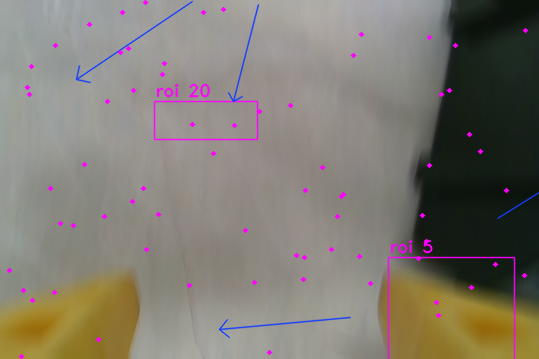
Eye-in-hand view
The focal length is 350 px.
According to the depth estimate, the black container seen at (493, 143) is 15 centimetres from the camera.
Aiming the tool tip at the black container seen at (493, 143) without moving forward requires 10 centimetres right and 1 centimetre up.
